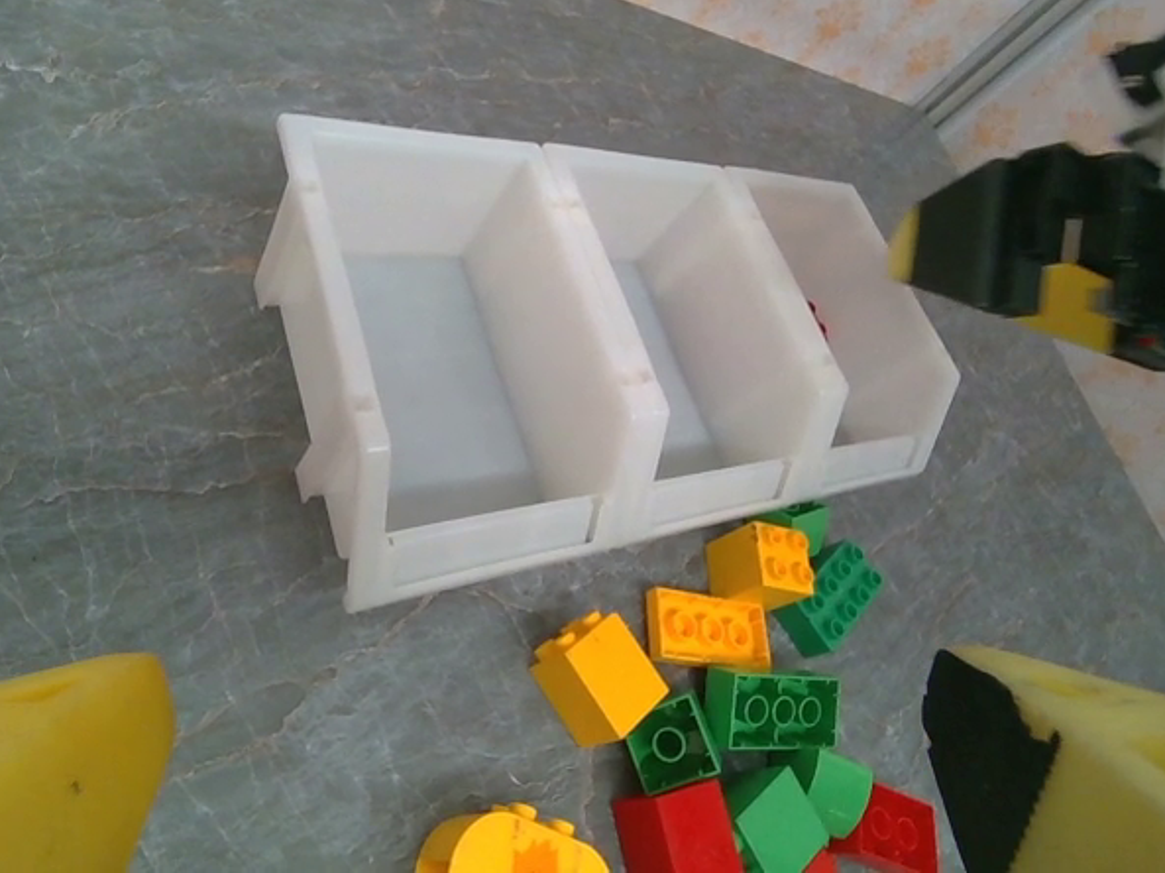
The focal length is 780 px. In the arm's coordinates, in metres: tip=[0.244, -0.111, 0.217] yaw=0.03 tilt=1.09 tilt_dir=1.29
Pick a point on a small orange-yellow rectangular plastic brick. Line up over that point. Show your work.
Small orange-yellow rectangular plastic brick: pixel (596, 675)
Where the gripper would land: (227, 806)
Offset right in the picture ≈ 0.122 m
Offset up in the picture ≈ 0.047 m
Picture right, in the arm's axes = (cos(yaw), sin(yaw)) = (cos(0.03), sin(0.03)) = (1.000, 0.030)
Picture up, in the arm's axes = (-sin(yaw), cos(yaw)) = (-0.030, 1.000)
Move = offset right * picture right + offset up * picture up = 0.122 * (1.000, 0.030) + 0.047 * (-0.030, 1.000) = (0.121, 0.051) m
Goal = tip + move = (0.244, -0.111) + (0.121, 0.051) = (0.365, -0.060) m
Length of the move = sqrt(0.121^2 + 0.051^2) = 0.131 m
Lined up before moving (within 0.02 m)? 0.131 >= 0.02, so no
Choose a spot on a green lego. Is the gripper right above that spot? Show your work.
Green lego: pixel (759, 710)
Where the gripper would land: (227, 806)
Offset right in the picture ≈ 0.210 m
Offset up in the picture ≈ 0.042 m
Picture right, in the arm's axes = (cos(yaw), sin(yaw)) = (cos(0.03), sin(0.03)) = (1.000, 0.030)
Picture up, in the arm's axes = (-sin(yaw), cos(yaw)) = (-0.030, 1.000)
Move = offset right * picture right + offset up * picture up = 0.210 * (1.000, 0.030) + 0.042 * (-0.030, 1.000) = (0.209, 0.048) m
Goal = tip + move = (0.244, -0.111) + (0.209, 0.048) = (0.453, -0.063) m
Length of the move = sqrt(0.209^2 + 0.048^2) = 0.214 m
Lined up (within 0.02 m)? 0.214 >= 0.02, so no
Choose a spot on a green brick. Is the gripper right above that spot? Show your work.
Green brick: pixel (670, 744)
Where the gripper would land: (227, 806)
Offset right in the picture ≈ 0.169 m
Offset up in the picture ≈ 0.027 m
Picture right, in the arm's axes = (cos(yaw), sin(yaw)) = (cos(0.03), sin(0.03)) = (1.000, 0.030)
Picture up, in the arm's axes = (-sin(yaw), cos(yaw)) = (-0.030, 1.000)
Move = offset right * picture right + offset up * picture up = 0.169 * (1.000, 0.030) + 0.027 * (-0.030, 1.000) = (0.168, 0.032) m
Goal = tip + move = (0.244, -0.111) + (0.168, 0.032) = (0.412, -0.079) m
Length of the move = sqrt(0.168^2 + 0.032^2) = 0.171 m
Lined up (within 0.02 m)? 0.171 >= 0.02, so no
